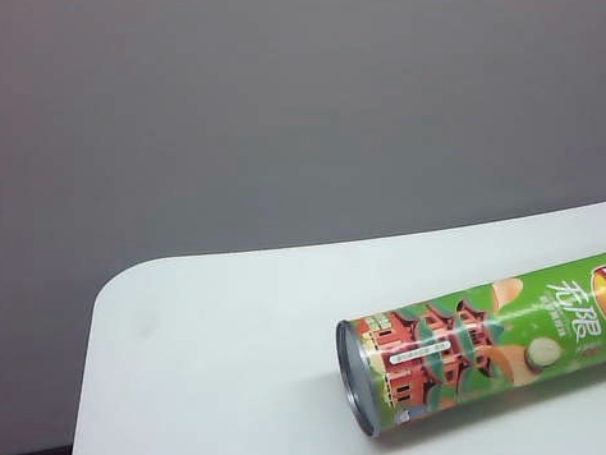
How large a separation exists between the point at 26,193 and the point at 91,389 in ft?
1.625

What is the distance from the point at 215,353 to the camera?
15.45 inches

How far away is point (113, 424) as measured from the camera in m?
0.350

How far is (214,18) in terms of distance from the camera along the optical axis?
70.9cm

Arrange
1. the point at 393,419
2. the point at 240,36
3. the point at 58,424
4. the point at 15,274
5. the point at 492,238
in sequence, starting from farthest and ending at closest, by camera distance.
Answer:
the point at 58,424, the point at 15,274, the point at 240,36, the point at 492,238, the point at 393,419

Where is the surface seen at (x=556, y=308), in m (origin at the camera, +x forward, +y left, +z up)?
(0.309, -0.140, -0.045)

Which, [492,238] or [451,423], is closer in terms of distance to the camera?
[451,423]

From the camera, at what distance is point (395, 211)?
0.902 meters

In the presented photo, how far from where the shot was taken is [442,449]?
12.47 inches

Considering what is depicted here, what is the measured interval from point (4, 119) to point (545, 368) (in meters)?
0.680

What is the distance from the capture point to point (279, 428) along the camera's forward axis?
337 millimetres

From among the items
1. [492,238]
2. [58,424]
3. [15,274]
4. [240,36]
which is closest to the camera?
[492,238]

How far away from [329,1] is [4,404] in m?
0.817

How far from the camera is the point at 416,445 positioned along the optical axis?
320mm

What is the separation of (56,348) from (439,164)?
661 mm

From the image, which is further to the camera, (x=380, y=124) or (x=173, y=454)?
(x=380, y=124)

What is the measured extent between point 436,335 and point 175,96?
0.552m

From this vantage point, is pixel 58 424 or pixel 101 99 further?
pixel 58 424

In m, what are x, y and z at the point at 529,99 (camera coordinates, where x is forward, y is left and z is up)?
(0.831, -0.329, 0.186)

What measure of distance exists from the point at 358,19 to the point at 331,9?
0.037 meters

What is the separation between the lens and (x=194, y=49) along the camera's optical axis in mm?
724

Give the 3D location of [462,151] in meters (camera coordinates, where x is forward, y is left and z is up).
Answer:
(0.864, -0.239, 0.115)

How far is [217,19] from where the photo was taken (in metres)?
0.709
